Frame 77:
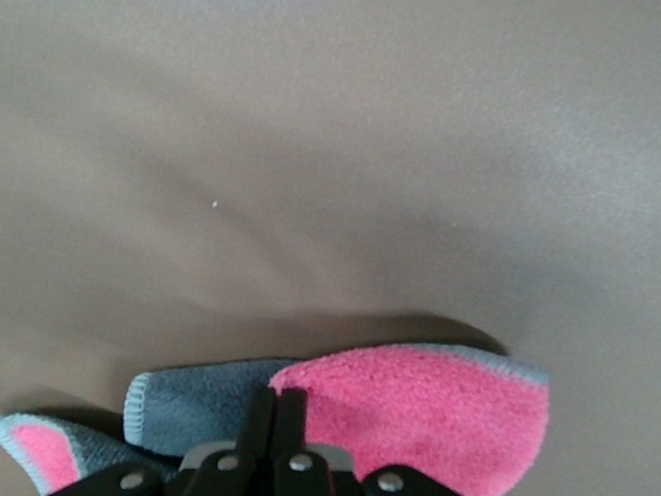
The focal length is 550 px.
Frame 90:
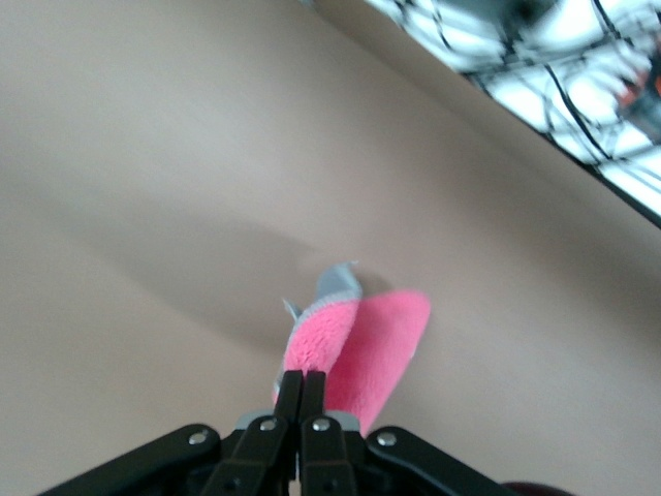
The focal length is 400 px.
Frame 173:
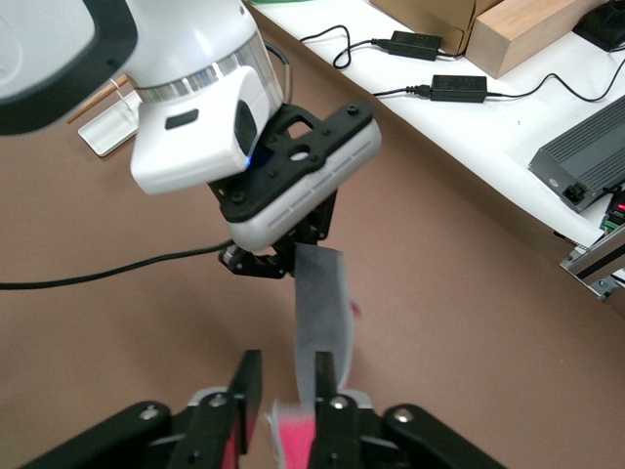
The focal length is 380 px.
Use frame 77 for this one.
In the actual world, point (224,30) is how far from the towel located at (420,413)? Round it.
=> approx. 5 inches
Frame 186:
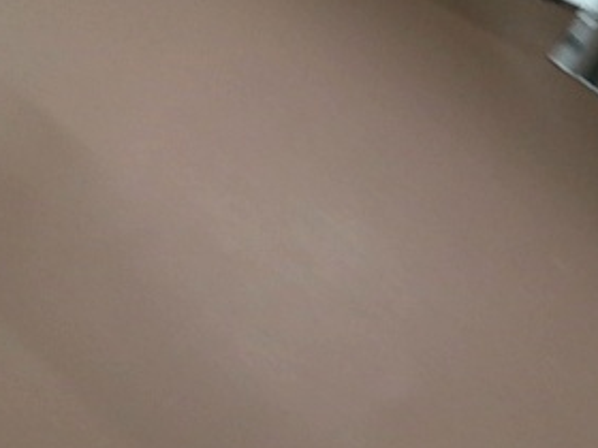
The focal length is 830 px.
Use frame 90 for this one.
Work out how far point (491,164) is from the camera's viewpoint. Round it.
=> approx. 17 inches
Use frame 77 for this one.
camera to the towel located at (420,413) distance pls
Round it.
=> approx. 7 inches
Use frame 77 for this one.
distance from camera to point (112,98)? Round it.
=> approx. 6 inches
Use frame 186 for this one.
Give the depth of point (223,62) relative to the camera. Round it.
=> approx. 25 inches
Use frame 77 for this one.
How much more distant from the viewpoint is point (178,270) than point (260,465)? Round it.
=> approx. 2 inches
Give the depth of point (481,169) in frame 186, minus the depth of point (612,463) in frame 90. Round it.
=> 6 inches
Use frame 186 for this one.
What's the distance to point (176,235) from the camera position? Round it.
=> approx. 23 inches
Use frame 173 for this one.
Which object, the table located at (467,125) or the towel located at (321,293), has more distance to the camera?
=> the table
